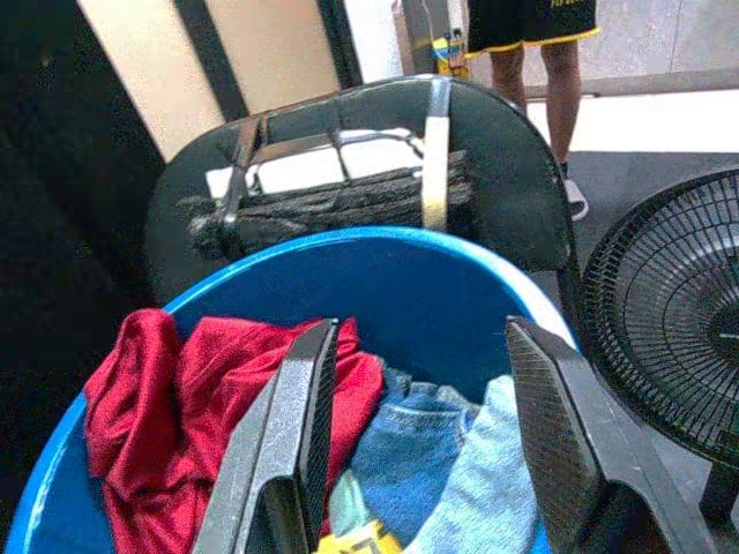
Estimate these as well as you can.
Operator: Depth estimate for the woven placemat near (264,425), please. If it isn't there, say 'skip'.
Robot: skip
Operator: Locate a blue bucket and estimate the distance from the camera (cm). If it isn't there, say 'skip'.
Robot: (380,261), 35.9 cm
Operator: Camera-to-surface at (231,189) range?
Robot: Around 45.8 cm.
